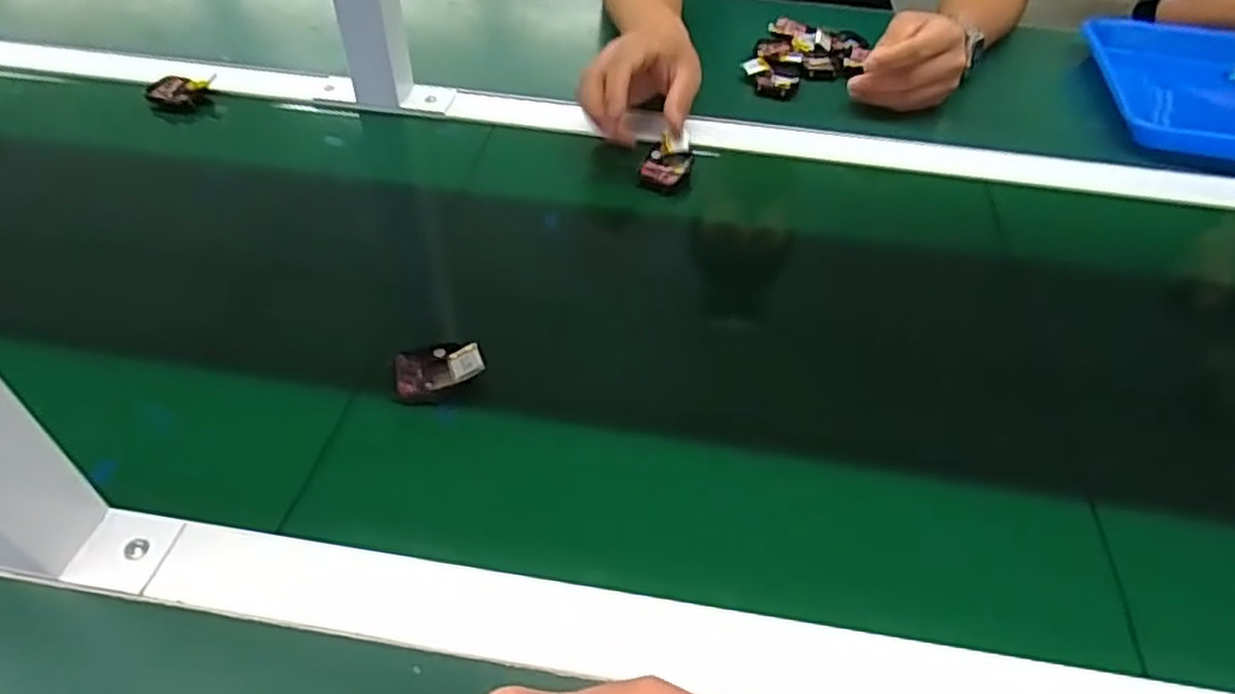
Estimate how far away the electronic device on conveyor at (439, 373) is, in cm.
43.8
